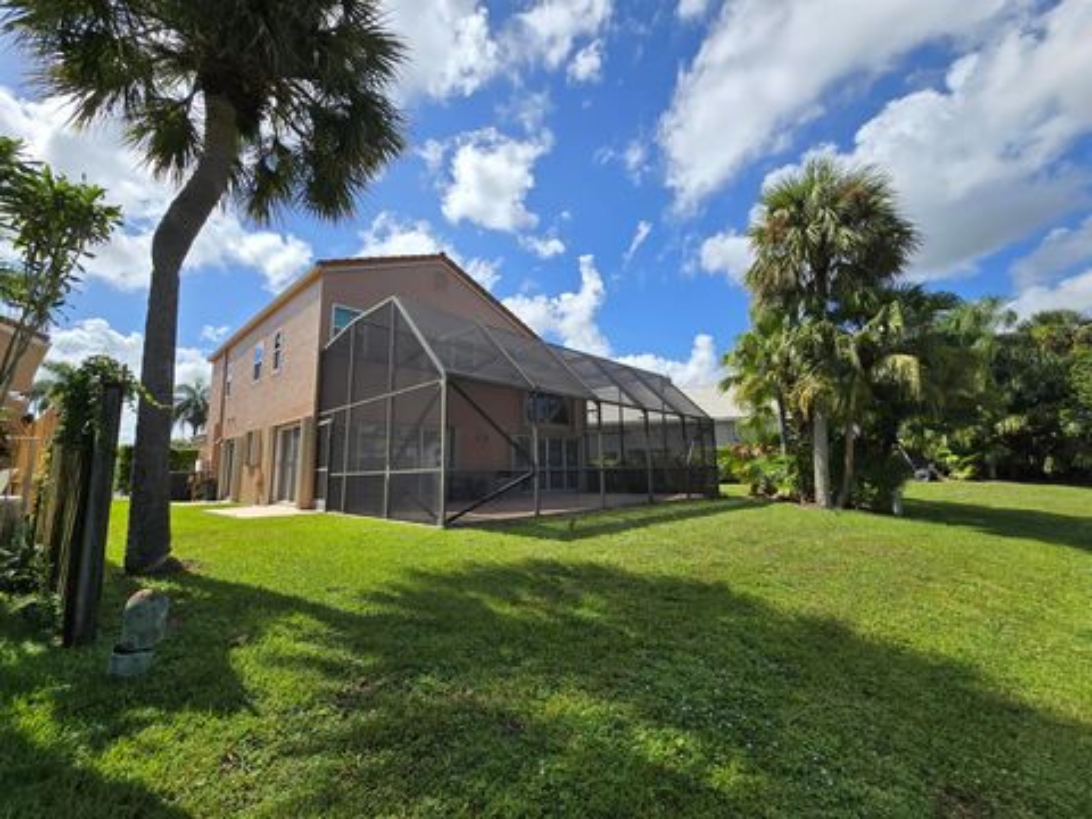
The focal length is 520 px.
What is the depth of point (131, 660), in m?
3.009
